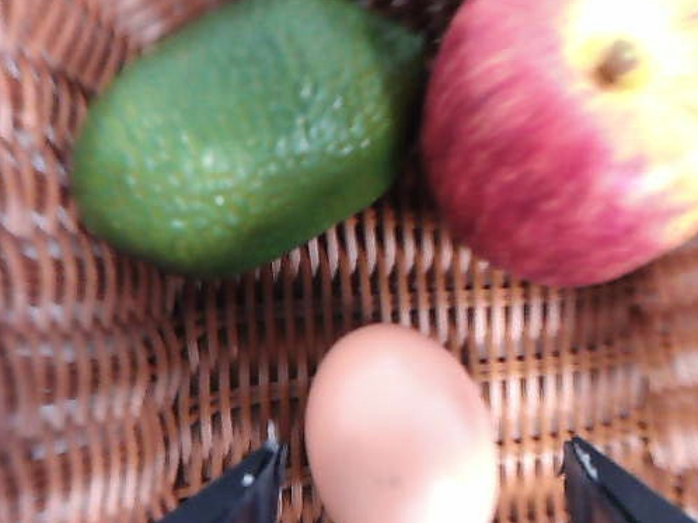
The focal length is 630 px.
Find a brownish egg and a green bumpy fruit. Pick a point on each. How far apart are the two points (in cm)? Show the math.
Brownish egg: at (401, 447), depth: about 14.0 cm
Green bumpy fruit: at (258, 128), depth: about 12.5 cm
Offset in the image plane: about 7.2 cm
Depth offset = 14.0 - 12.5 = 1.5 cm
Straight-line distance = sqrt(offset in the image plane^2 + depth offset^2) = sqrt(7.2^2 + 1.5^2) = 7.4 cm
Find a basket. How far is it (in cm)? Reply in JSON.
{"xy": [124, 380], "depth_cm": 15.5}
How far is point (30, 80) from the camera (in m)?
0.14
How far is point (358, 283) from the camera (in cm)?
18.0
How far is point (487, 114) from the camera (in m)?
0.12
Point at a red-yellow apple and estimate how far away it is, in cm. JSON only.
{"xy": [600, 104], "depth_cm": 11.5}
